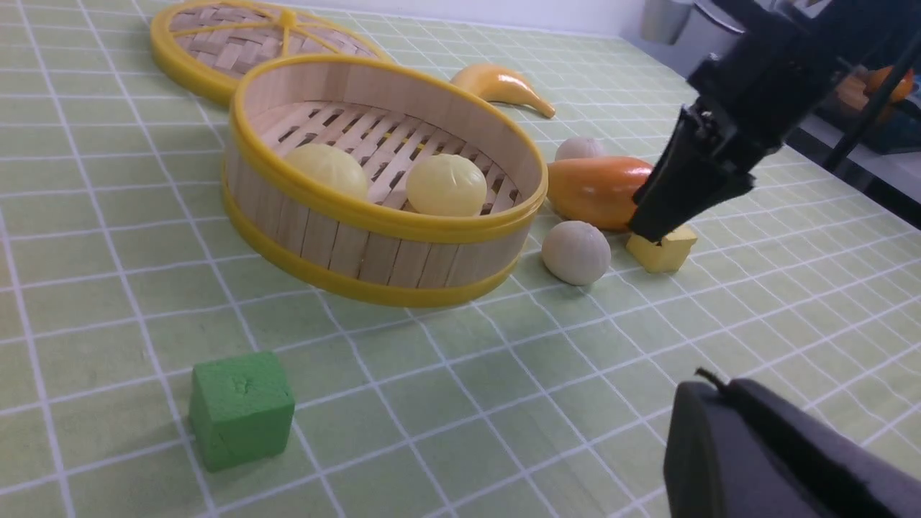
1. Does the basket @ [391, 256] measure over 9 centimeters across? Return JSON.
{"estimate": true}
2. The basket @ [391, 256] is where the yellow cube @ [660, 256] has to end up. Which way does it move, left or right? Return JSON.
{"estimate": "left"}
